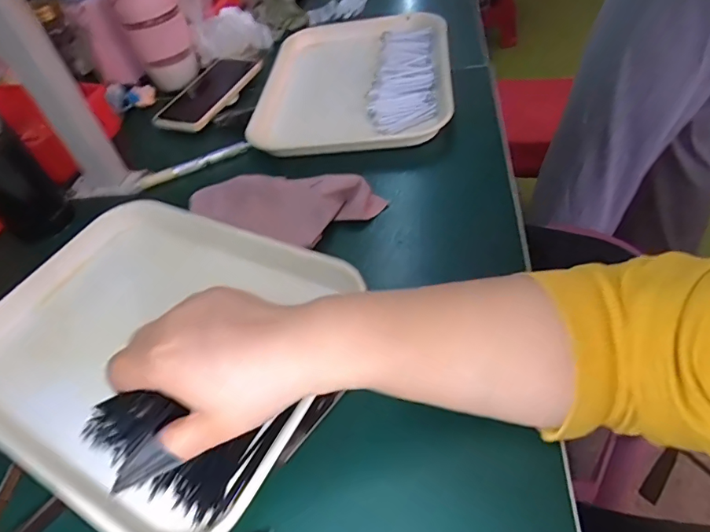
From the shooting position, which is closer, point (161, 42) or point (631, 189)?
point (161, 42)

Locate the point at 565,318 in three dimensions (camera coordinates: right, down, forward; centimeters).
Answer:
(11.5, 2.9, 26.2)

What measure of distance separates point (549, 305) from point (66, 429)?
1.082 feet

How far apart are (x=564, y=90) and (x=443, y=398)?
1129 millimetres

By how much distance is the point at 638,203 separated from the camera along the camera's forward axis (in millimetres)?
1082

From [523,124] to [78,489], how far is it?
1.251m

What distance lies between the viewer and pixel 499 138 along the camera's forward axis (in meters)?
0.488

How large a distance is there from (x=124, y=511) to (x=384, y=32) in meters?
0.662

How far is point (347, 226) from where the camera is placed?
439 millimetres

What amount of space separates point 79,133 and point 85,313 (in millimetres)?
207

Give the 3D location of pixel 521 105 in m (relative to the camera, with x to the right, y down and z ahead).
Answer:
(0.421, -0.406, 1.205)

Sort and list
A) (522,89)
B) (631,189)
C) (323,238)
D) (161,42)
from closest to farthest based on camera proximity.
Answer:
(323,238) → (161,42) → (631,189) → (522,89)

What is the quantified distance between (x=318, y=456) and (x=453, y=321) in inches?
4.67

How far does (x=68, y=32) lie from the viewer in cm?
67.9

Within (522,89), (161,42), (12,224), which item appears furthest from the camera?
(522,89)

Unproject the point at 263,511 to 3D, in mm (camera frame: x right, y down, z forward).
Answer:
(-54, 144, 280)

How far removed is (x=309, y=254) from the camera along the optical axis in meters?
0.390

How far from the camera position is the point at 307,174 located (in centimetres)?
53.3

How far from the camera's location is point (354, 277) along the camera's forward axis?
365mm

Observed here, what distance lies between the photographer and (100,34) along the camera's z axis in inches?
24.88

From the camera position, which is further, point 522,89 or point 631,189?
point 522,89

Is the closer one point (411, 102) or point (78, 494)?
point (78, 494)

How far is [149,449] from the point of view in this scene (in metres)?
0.240
